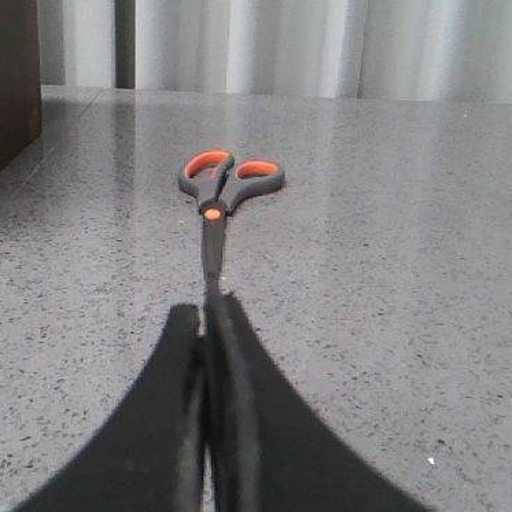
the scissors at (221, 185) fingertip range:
37.7 centimetres
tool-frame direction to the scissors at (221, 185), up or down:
down
